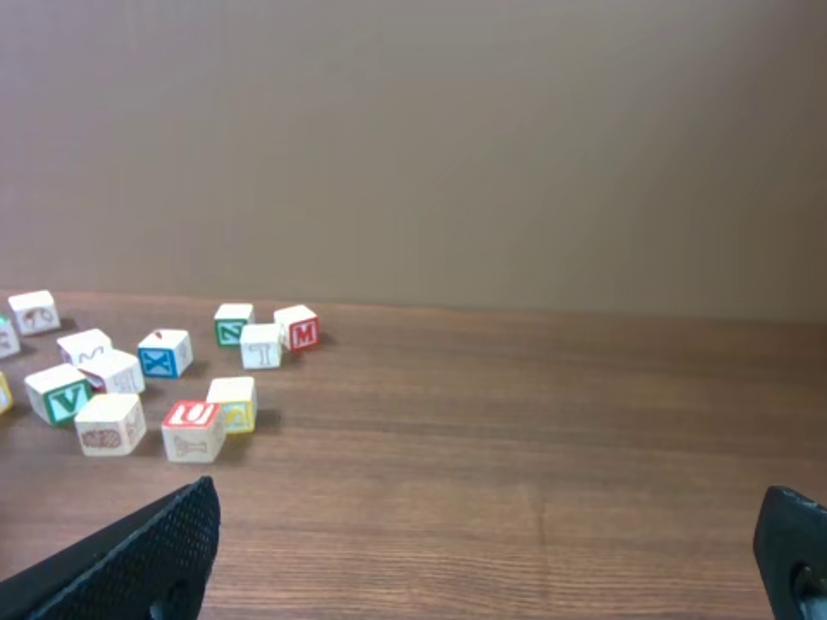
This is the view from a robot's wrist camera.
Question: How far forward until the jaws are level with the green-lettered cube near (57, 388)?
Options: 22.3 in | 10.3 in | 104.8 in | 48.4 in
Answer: 10.3 in

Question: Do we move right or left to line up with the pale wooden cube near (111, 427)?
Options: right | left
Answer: left

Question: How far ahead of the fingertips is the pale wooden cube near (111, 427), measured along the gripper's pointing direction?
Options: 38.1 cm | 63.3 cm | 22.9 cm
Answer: 22.9 cm

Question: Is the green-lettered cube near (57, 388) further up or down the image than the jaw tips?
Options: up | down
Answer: up

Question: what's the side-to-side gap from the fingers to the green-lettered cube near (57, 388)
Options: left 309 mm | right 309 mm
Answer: left 309 mm

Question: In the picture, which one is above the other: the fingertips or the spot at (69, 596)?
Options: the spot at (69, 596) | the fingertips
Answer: the fingertips

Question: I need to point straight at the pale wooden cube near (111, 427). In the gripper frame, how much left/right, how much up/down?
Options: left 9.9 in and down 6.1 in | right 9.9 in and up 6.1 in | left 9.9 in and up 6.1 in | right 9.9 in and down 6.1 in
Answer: left 9.9 in and down 6.1 in

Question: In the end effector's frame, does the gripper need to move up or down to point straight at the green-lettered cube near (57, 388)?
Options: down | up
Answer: down

